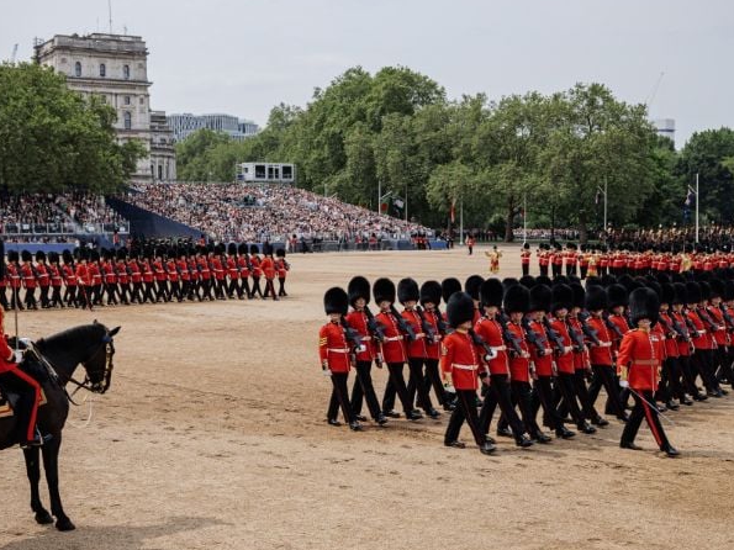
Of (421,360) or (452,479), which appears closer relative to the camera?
(452,479)

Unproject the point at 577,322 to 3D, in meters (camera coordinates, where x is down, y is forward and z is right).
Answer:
(0.57, 12.60, 2.53)

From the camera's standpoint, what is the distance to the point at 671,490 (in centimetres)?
962

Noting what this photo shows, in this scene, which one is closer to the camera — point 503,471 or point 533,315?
point 503,471

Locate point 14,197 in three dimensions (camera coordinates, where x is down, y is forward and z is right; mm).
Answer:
(-4310, 59121, -19748)

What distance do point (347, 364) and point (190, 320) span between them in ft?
44.7

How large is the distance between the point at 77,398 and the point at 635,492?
27.9 ft

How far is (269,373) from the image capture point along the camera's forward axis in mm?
17063

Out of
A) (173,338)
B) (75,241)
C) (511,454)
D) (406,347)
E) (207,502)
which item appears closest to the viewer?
(207,502)

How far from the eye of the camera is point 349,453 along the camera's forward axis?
1120cm

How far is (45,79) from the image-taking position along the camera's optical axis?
66711mm

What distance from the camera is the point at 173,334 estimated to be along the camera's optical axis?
22.5m

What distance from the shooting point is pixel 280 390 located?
15.4 m

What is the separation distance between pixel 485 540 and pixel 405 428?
4.71 meters

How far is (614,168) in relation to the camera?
7280cm

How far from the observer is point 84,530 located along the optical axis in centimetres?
832

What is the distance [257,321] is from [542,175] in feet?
174

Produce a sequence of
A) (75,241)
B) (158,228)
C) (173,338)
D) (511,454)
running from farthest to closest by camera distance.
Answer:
(158,228) > (75,241) > (173,338) > (511,454)

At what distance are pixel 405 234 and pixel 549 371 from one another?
64818 millimetres

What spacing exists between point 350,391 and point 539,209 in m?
63.9

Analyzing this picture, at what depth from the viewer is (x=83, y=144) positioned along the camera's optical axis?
59.4 metres

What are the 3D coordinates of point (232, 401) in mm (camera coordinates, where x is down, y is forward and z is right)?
(1733, 14413, -1841)

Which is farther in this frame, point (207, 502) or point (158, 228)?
point (158, 228)
